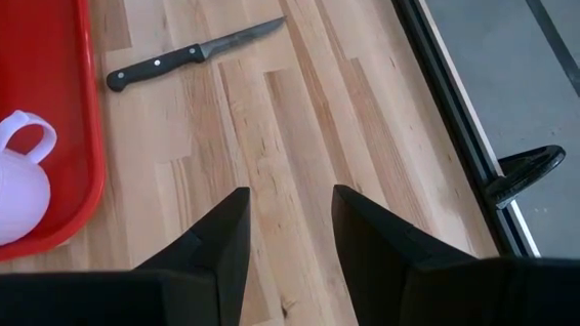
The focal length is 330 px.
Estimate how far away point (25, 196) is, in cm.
26.6
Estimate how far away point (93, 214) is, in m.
0.32
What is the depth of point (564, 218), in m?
1.25
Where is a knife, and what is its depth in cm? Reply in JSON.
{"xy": [196, 53], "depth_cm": 36.1}
